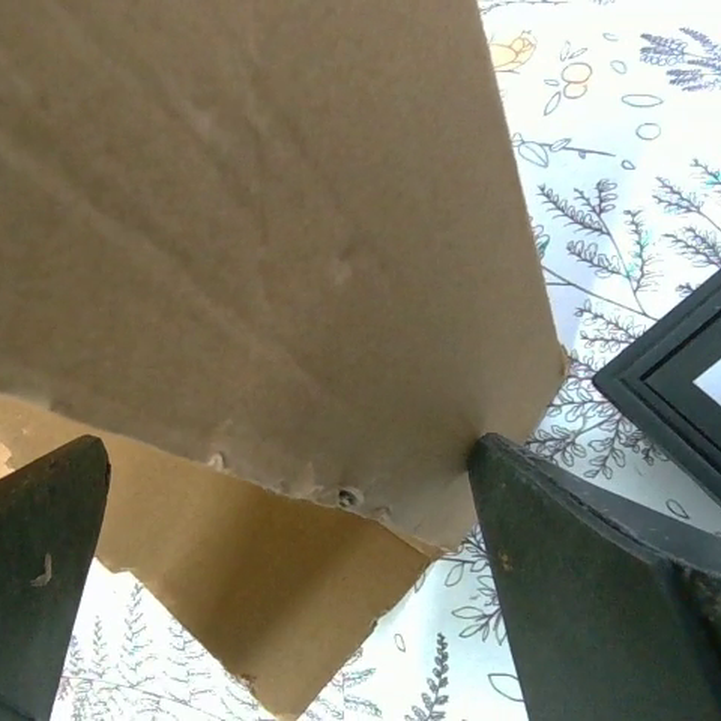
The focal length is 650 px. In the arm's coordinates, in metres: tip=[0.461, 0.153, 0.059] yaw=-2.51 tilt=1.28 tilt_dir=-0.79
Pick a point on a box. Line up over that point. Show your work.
Box: pixel (150, 214)
Going straight down, the gripper lands at: (368, 487)
Gap right in the picture ≈ 0.022 m (measured parallel to the ground, though from here the point appears left of the landing spot)
Gap up in the picture ≈ 0.008 m
Picture right, in the arm's axes = (cos(yaw), sin(yaw)) = (cos(-2.51), sin(-2.51)) = (-0.807, -0.590)
Picture up, in the arm's axes = (-sin(yaw), cos(yaw)) = (0.590, -0.807)
Move = gap right × picture right + gap up × picture up = 0.022 × (-0.807, -0.590) + 0.008 × (0.590, -0.807) = (-0.013, -0.019) m
Target = tip + move = (0.461, 0.153) + (-0.013, -0.019) = (0.448, 0.134) m
Distance to move = √((-0.013)² + (-0.019)²) = 0.023 m
Already lined up (within 0.02 m)? 0.023 ≥ 0.02, so no
